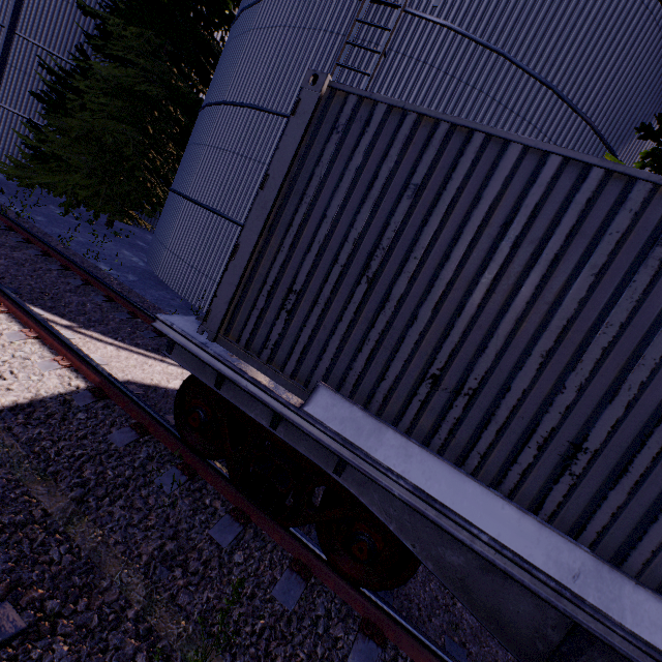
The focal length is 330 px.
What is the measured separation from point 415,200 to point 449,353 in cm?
126

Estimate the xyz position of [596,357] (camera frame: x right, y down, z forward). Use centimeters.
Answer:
(181, 18, 225)

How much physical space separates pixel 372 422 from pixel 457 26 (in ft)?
31.7

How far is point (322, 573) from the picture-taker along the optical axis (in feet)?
10.2

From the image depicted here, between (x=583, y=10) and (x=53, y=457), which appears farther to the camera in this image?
(x=583, y=10)

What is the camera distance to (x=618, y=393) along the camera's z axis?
2213 mm

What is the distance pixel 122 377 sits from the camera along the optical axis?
184 inches

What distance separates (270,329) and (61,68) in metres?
18.0

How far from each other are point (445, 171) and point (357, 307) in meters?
1.28

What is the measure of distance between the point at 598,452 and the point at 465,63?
9151 millimetres

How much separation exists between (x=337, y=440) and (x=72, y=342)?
404 cm

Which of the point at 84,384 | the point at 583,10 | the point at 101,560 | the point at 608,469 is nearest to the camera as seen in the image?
the point at 608,469

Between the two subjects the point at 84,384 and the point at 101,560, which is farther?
the point at 84,384

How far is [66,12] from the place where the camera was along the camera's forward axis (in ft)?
48.4

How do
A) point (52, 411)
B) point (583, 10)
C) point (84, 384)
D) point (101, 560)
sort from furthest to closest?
point (583, 10), point (84, 384), point (52, 411), point (101, 560)

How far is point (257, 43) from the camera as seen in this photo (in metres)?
9.69

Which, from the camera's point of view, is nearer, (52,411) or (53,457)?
(53,457)

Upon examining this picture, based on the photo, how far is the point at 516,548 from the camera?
2.27 m

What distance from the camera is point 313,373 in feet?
9.77

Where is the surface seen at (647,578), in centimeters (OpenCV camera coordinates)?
(209, 164, 219)

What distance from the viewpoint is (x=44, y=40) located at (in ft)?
48.8

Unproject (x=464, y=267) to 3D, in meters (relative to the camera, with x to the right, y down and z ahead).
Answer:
(1.04, -0.49, 2.57)

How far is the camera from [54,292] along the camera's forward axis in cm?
616
